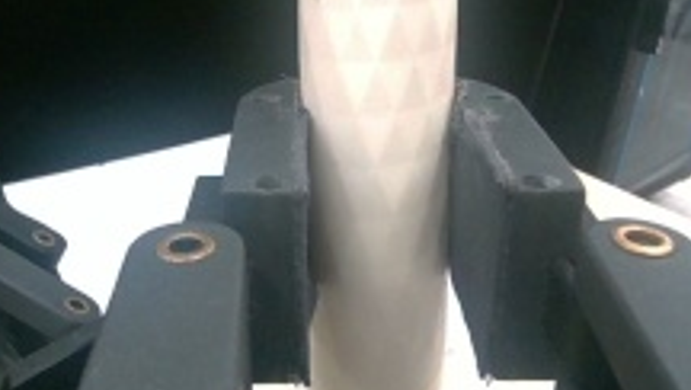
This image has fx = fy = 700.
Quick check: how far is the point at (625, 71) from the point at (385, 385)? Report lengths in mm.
roughly 1502 millimeters

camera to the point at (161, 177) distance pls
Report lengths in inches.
roughly 19.0 inches

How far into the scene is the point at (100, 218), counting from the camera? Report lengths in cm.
roughly 42.9 centimeters

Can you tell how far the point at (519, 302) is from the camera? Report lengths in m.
roughly 0.081 meters

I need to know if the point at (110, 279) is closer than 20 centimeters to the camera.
no

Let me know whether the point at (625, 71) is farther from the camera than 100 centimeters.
yes

